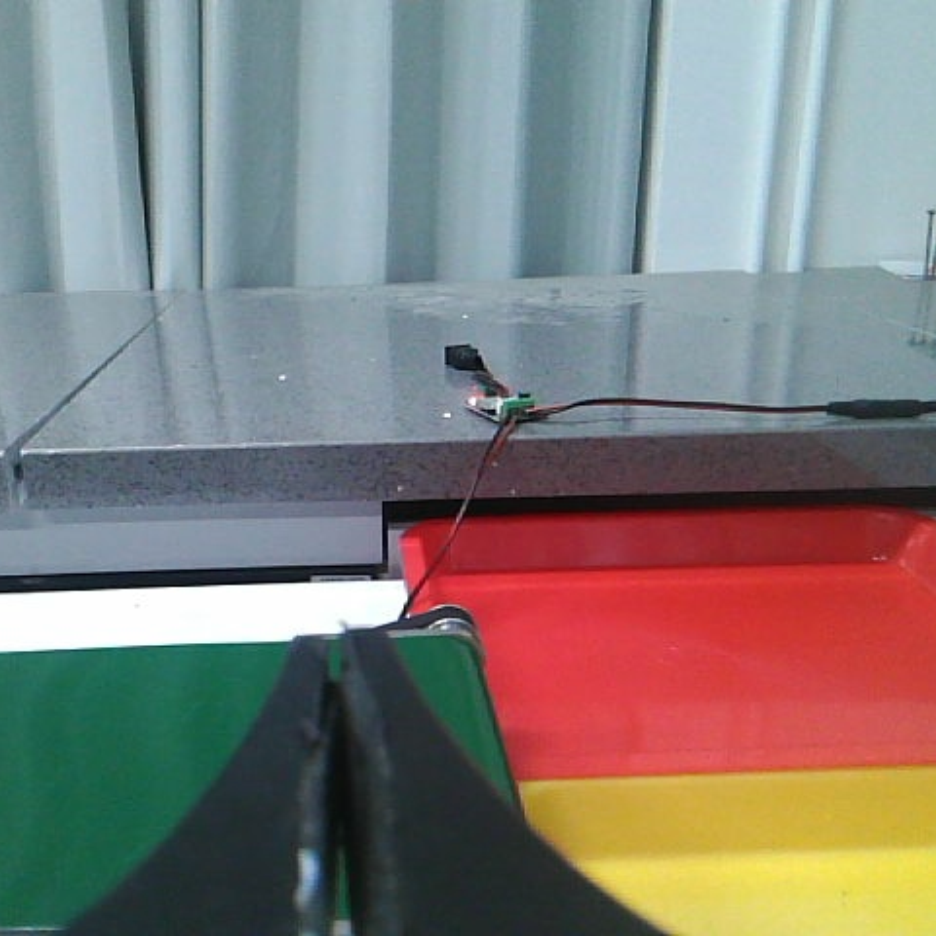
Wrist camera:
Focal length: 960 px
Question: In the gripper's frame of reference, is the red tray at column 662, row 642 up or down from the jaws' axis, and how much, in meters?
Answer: Down 0.21 meters

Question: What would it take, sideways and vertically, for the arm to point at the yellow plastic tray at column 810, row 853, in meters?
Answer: Right 0.18 meters, then down 0.20 meters

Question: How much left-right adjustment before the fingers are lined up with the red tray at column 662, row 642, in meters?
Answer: Right 0.17 meters

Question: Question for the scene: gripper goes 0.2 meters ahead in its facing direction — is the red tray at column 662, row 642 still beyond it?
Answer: Yep

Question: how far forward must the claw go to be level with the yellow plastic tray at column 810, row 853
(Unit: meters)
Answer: 0.19 meters

